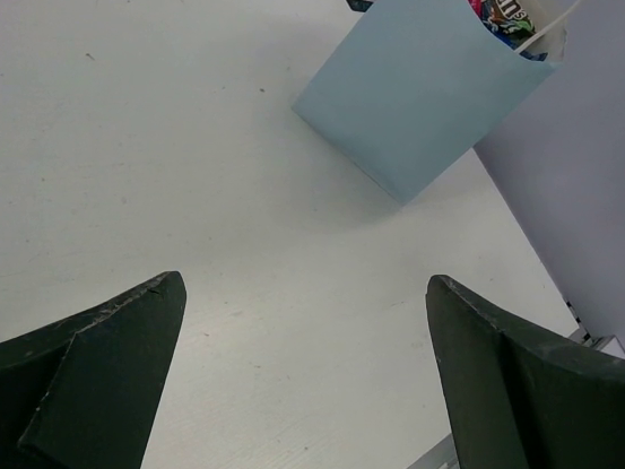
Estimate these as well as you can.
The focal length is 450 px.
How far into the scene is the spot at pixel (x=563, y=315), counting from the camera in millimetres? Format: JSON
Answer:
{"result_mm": 702}
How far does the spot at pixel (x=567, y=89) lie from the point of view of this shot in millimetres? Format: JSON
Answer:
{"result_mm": 709}
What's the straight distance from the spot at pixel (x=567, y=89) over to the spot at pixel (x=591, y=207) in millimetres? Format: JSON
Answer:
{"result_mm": 197}
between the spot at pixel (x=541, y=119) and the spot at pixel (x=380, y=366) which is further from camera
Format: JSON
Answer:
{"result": "spot at pixel (x=541, y=119)"}
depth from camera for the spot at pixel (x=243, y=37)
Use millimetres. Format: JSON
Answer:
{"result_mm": 619}
